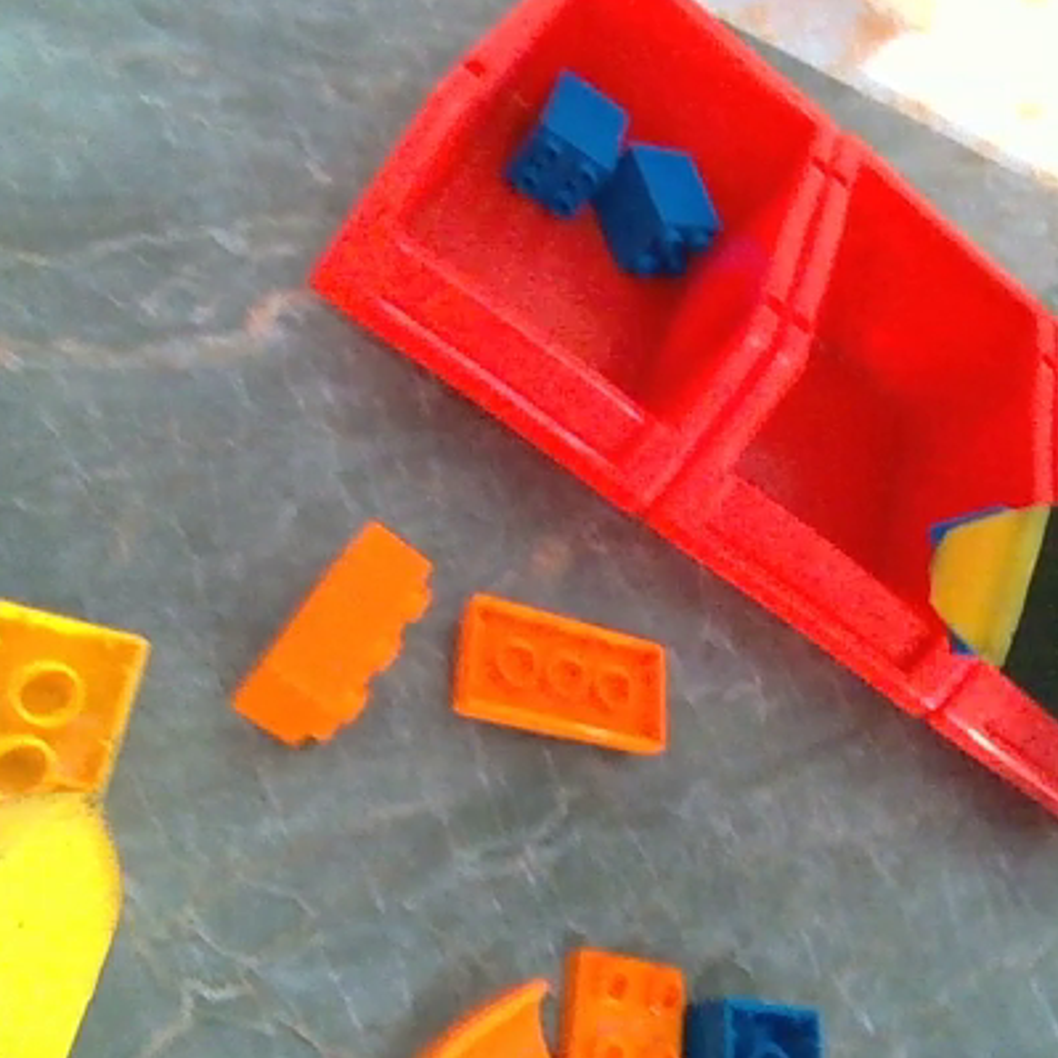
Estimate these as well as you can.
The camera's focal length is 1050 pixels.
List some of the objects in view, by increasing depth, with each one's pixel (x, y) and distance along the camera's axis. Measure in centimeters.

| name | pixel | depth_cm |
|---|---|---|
| orange toy brick | [314, 680] | 23.6 |
| orange toy brick | [534, 669] | 29.1 |
| blue toy brick | [574, 147] | 37.9 |
| blue toy brick | [656, 213] | 38.9 |
| red plastic bin | [921, 391] | 45.9 |

